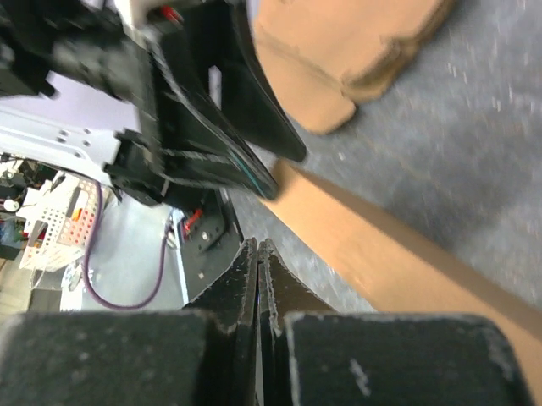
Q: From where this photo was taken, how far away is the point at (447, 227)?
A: The point at (447, 227) sits about 29 cm away.
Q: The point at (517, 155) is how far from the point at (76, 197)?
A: roughly 86 cm
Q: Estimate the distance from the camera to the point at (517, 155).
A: Close to 28 cm.
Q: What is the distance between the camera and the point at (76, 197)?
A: Its depth is about 85 cm.
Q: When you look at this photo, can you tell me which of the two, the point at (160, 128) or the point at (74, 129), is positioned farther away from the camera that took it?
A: The point at (74, 129) is the farther one.
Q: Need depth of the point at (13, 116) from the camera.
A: About 43 cm from the camera.
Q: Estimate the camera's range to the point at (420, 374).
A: Somewhere near 3 cm.
